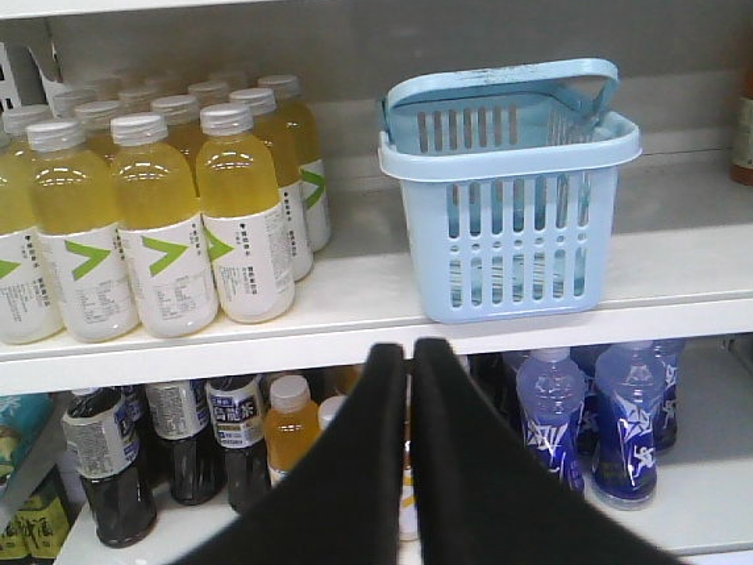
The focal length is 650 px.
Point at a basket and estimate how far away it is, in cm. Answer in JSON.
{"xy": [504, 157], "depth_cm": 45.9}
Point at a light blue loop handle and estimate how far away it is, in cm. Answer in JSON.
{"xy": [454, 83], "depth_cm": 46.3}
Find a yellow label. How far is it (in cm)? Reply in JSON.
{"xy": [45, 526], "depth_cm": 97.5}
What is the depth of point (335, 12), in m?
0.79
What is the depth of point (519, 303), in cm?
53.2
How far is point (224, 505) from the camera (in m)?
0.77
